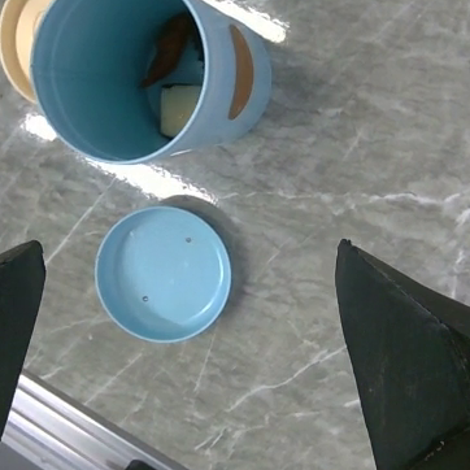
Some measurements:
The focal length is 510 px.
The lateral correction needed for the pale chunk at (179, 109) is to the left.
The approach-axis offset between the TCP and the pale chunk at (179, 109) is 22 cm.
